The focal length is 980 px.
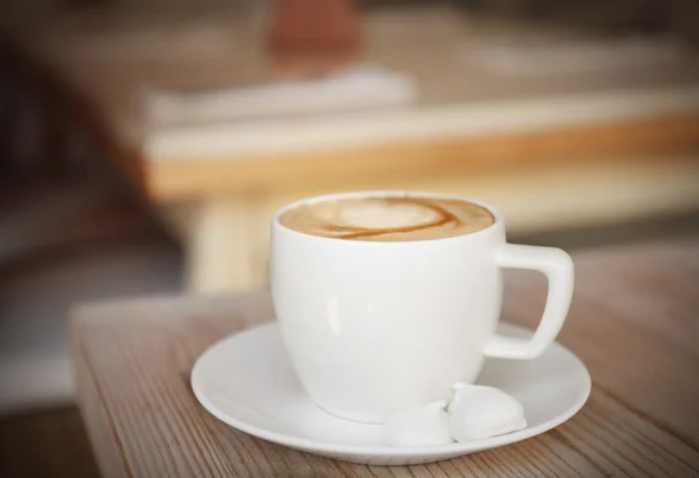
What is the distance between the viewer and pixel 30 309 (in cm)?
116

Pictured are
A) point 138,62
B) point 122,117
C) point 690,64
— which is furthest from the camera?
point 138,62

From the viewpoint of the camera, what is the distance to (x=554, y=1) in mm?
3064

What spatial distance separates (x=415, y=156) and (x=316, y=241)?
0.70 meters

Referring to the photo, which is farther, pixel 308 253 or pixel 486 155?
pixel 486 155

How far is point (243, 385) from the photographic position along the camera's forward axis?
489mm

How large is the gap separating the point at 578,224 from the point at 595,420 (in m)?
0.96

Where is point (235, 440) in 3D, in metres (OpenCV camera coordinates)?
(-0.05, 0.09, 0.46)

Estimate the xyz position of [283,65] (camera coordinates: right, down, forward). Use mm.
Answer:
(-120, -314, 1772)

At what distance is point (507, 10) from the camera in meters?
3.30

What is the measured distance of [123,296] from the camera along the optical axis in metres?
1.21

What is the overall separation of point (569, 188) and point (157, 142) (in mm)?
552

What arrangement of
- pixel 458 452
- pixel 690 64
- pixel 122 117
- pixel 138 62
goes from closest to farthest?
pixel 458 452 → pixel 122 117 → pixel 690 64 → pixel 138 62

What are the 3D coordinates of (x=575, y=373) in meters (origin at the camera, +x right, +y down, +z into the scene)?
(0.11, 0.07, 0.49)

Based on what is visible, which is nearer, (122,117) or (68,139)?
(122,117)

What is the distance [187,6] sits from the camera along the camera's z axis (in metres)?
4.25

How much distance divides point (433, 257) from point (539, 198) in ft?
2.86

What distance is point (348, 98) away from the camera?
126 centimetres

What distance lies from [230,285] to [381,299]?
745 millimetres

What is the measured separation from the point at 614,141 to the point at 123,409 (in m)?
0.86

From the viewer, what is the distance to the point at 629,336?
597 millimetres

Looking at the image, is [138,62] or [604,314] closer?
[604,314]

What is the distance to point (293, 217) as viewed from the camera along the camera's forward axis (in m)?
0.50
